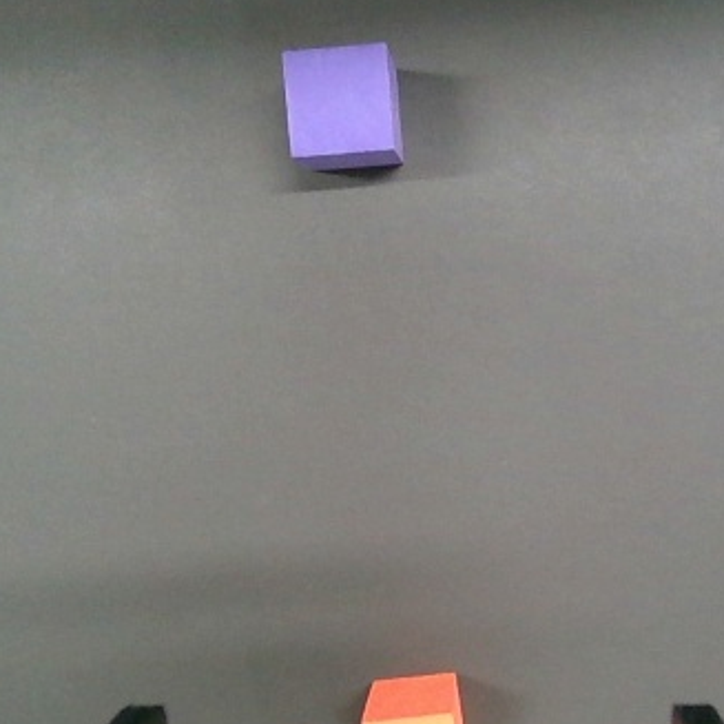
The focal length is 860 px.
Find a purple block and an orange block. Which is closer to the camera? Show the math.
Purple block: at (344, 91), depth ~ 49.5 cm
Orange block: at (412, 722), depth ~ 55.4 cm
Depths: 49.5 < 55.4
Closer: purple block
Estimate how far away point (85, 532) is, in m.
0.603
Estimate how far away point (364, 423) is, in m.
0.585
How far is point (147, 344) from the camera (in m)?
0.581
